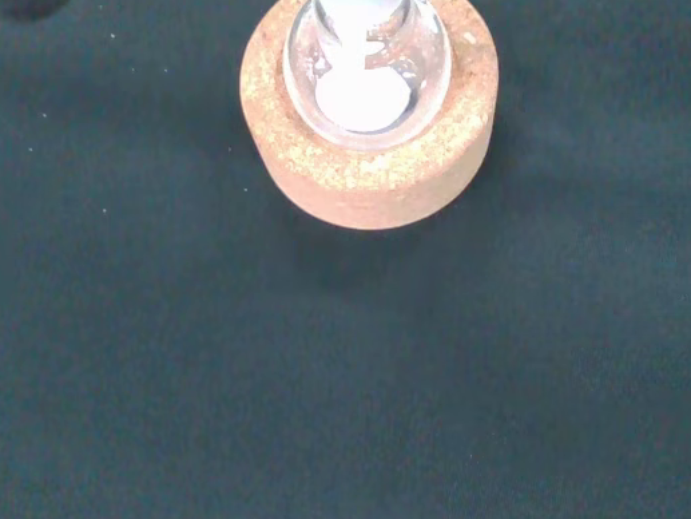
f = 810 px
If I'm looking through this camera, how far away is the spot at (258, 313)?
257 millimeters
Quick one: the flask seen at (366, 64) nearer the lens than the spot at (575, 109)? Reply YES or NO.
YES
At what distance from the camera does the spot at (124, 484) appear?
243 millimeters
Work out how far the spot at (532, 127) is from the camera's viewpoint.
270 millimeters
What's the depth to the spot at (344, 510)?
235 millimeters
